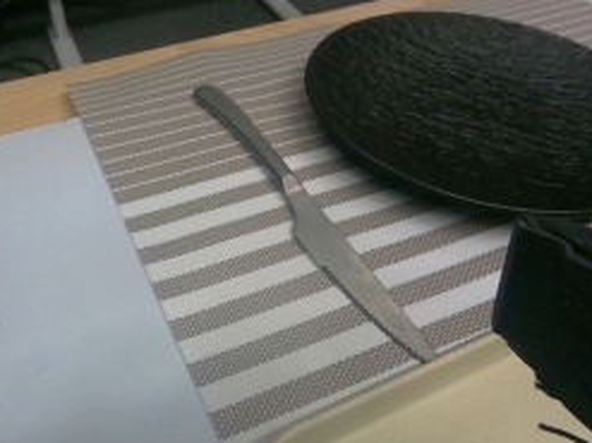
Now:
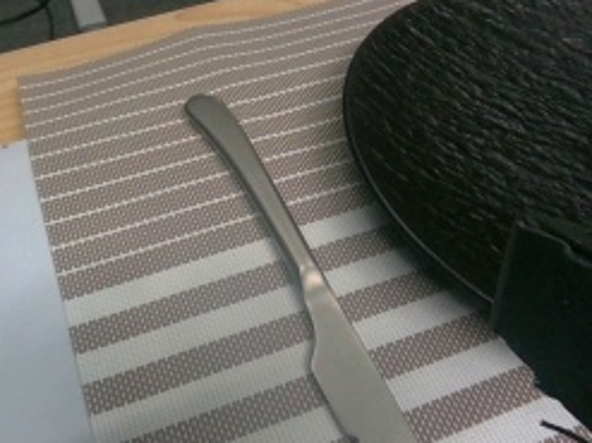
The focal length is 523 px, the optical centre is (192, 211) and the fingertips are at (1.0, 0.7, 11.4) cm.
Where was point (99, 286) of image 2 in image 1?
[142, 196]
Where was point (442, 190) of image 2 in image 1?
[377, 131]
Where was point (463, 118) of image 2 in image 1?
[388, 92]
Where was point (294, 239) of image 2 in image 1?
[278, 163]
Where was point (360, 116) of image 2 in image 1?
[318, 89]
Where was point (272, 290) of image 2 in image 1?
[264, 194]
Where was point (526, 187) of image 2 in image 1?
[433, 130]
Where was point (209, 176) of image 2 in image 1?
[215, 133]
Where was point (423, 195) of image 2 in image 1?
[364, 133]
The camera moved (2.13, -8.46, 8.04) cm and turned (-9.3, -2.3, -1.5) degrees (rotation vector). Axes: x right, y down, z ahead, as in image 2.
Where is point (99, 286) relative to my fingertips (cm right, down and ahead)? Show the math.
In image 1: (142, 196)
Lens distortion: small
Without the rotation = (142, 196) rotated by (9.3, 2.3, 1.5) degrees = (164, 109)
Shift in y = 109 − 286 = -177 px
Pixels from centre = 109 − 211 = -102 px
Depth = (focal length × move down − pixels from centre × move ahead) / shift = (523 × (-8.46) − (-102) × 8.04) / (-177) = (-4424.58 − (-820.08)) / (-177) = -3604.5 / (-177) = 20.4 cm
Right of the camera = (x − centre x) × depth / focal length = (99 − 192) × 20.4 / 523 = -3.6 cm
Down from the camera = (y − centre y) × depth / focal length = (286 − 211) × 20.4 / 523 = 2.9 cm
From the fingertips = (right, down, depth) − fingertips = (-3.6, 2.9, 20.4) − (1.0, 0.7, 11.4) = (-4.6, 2.2, 9.0) cm
Is that point where the fingertips would close? no
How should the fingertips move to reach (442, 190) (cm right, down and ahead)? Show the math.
In image 1: (377, 131)
Lens distortion: small
Without the rotation = (377, 131) rotated by (9.3, 2.3, 1.5) degrees = (412, 45)
Shift in y = 45 − 190 = -145 px
Pixels from centre = 45 − 211 = -166 px
Depth = (focal length × move down − pixels from centre × move ahead) / shift = (523 × (-8.46) − (-166) × 8.04) / (-145) = (-4424.58 − (-1334.64)) / (-145) = -3089.94 / (-145) = 21.3 cm
Right of the camera = (x − centre x) × depth / focal length = (442 − 192) × 21.3 / 523 = 10.2 cm
Down from the camera = (y − centre y) × depth / focal length = (190 − 211) × 21.3 / 523 = -0.9 cm
From the fingertips = (right, down, depth) − fingertips = (10.2, -0.9, 21.3) − (1.0, 0.7, 11.4) = (9.2, -1.6, 9.9) cm
Is that point where the fingertips would close? no
